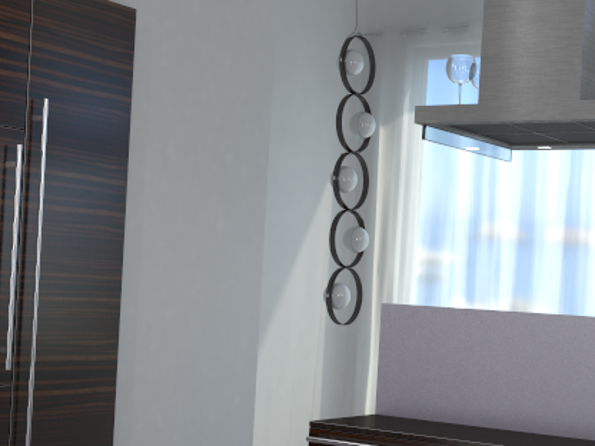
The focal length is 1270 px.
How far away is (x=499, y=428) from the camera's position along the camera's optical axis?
474cm

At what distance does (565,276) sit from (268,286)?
1842 millimetres

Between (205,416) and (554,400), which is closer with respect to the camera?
(554,400)

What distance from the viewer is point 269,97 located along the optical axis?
21.2ft

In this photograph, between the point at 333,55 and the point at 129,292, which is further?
the point at 333,55

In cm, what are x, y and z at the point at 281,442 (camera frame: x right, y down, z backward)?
(-11, 141, -810)

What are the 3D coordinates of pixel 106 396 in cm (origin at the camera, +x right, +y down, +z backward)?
(-82, 75, -542)

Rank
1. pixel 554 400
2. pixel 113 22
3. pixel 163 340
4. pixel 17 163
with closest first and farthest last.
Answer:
pixel 554 400
pixel 17 163
pixel 113 22
pixel 163 340

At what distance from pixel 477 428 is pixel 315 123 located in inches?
155

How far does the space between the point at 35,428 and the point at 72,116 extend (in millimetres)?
1274

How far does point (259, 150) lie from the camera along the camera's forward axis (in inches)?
252

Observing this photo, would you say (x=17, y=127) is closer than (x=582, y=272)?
Yes

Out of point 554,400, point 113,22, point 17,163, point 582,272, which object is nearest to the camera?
point 554,400

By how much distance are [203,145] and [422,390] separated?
1766mm

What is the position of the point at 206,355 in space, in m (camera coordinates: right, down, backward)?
(-0.44, 0.64, -6.08)

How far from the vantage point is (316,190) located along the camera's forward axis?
27.5 ft

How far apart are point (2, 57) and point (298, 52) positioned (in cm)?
346

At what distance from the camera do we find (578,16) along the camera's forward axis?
187 inches

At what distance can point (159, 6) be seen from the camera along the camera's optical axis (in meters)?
5.76

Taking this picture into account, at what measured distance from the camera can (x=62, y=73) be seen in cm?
519

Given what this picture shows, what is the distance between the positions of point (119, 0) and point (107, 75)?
364 mm

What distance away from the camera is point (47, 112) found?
513 cm

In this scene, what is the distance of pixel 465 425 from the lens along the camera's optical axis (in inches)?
189
